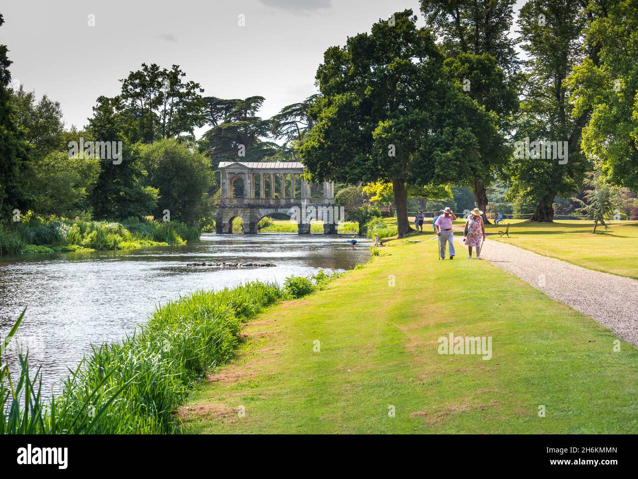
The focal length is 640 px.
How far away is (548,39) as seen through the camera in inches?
2387

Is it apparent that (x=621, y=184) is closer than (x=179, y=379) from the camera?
No

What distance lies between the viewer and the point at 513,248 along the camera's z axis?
3393cm

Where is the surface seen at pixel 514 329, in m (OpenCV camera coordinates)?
(3.81, 1.75, 12.47)

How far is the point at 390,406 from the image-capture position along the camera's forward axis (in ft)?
27.9

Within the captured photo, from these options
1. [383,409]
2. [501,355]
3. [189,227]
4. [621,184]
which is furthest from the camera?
[189,227]

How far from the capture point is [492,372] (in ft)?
32.2

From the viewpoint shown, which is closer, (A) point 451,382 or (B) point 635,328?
(A) point 451,382

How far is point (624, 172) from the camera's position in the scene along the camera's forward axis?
45403 millimetres

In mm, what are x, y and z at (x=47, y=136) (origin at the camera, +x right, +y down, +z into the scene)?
(-24143, -9181, 56716)

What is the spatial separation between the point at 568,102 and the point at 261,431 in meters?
55.1

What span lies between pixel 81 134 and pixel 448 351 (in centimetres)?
5497

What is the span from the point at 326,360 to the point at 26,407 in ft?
22.5

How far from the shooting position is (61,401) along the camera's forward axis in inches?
355

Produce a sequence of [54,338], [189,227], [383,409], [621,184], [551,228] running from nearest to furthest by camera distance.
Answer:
[383,409] < [54,338] < [621,184] < [551,228] < [189,227]

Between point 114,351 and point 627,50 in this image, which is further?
point 627,50

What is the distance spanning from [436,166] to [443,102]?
8231 mm

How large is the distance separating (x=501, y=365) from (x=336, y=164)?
143ft

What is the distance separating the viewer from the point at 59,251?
148 feet

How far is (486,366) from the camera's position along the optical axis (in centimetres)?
1016

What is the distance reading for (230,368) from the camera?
12.7 metres

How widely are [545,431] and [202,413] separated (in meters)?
4.80

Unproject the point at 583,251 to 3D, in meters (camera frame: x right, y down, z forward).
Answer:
(11.96, 0.55, 28.91)
